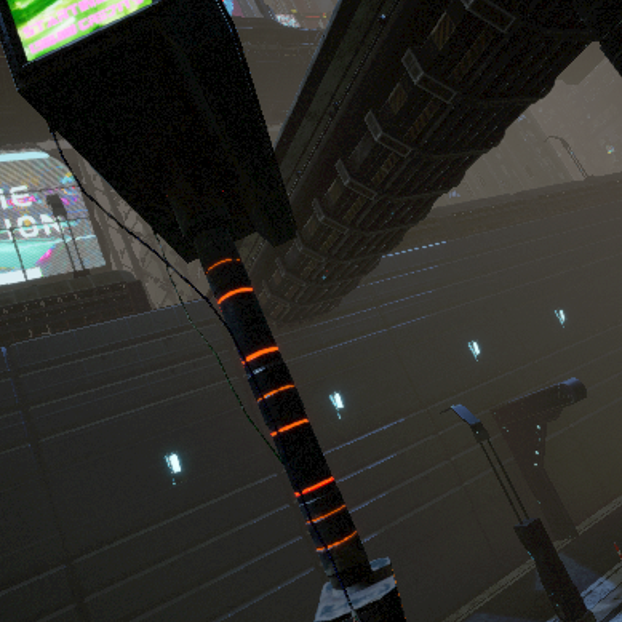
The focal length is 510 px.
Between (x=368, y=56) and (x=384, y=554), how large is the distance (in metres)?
13.3

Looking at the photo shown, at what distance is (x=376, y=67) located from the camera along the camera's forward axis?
919 centimetres

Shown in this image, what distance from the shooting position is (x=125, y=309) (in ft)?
53.3

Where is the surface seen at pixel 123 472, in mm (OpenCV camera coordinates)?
(-5141, 4453, 13683)

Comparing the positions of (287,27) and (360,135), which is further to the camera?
(287,27)

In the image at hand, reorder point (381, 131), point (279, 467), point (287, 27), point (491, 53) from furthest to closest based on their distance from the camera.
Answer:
point (287, 27) → point (279, 467) → point (381, 131) → point (491, 53)

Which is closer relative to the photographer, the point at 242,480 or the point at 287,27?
the point at 242,480

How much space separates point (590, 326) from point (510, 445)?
8.45 m

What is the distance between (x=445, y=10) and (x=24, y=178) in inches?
1023

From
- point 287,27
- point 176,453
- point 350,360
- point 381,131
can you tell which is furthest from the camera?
point 287,27

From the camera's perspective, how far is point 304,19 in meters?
46.9

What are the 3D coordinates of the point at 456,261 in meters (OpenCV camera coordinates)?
(6.06, -2.02, 21.74)

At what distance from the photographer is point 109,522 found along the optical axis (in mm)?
13046

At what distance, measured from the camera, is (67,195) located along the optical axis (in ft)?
91.0

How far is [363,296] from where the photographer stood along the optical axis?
19.1 m

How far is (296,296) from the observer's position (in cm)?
1509

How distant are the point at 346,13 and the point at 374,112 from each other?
5.63 ft

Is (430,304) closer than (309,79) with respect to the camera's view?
No

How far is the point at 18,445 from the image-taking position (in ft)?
42.6

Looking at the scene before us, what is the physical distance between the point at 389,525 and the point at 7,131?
2167 centimetres

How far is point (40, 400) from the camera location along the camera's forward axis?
13.5m

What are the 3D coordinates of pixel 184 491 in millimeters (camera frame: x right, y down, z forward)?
(-3564, 5107, 14061)

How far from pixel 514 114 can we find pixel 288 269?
21.5 feet
